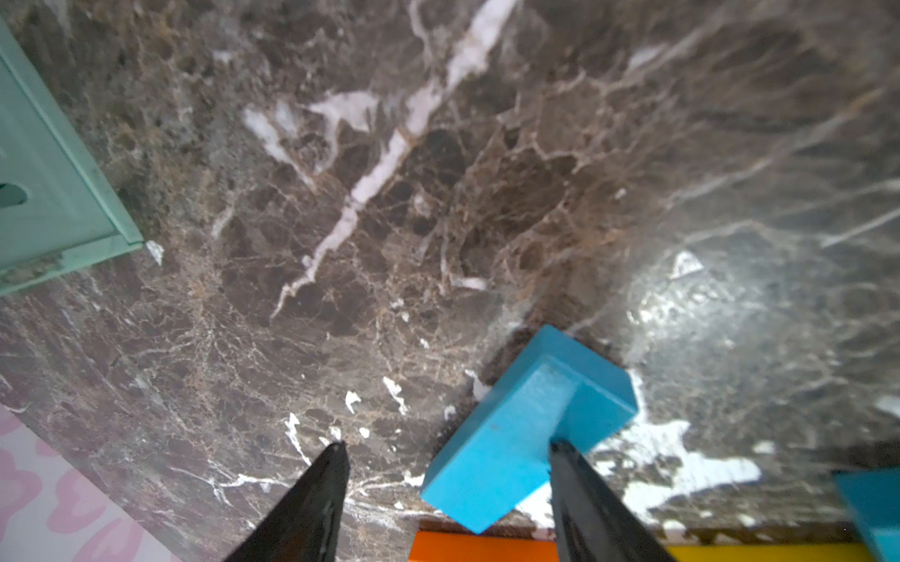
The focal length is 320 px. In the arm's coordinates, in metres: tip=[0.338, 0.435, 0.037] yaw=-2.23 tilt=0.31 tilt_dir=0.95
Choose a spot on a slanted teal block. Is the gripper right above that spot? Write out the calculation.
Slanted teal block: pixel (526, 432)
Spot straight below the gripper: (464, 413)
Error right in the picture ≈ 0.021 m
Error up in the picture ≈ 0.006 m, ignoring height (the point only appears below the landing spot because of the viewpoint)
Picture right, in the arm's axes = (cos(yaw), sin(yaw)) = (cos(-2.23), sin(-2.23)) = (-0.612, -0.790)
Picture up, in the arm's axes = (-sin(yaw), cos(yaw)) = (0.790, -0.612)
Move = error right * picture right + error up * picture up = 0.021 * (-0.612, -0.790) + 0.006 * (0.790, -0.612) = (-0.008, -0.020) m
New position = tip + move = (0.338, 0.435) + (-0.008, -0.020) = (0.330, 0.415) m
Distance to move = sqrt((-0.008)^2 + (-0.020)^2) = 0.022 m
Lined up (within 0.02 m)? 0.022 >= 0.02, so no
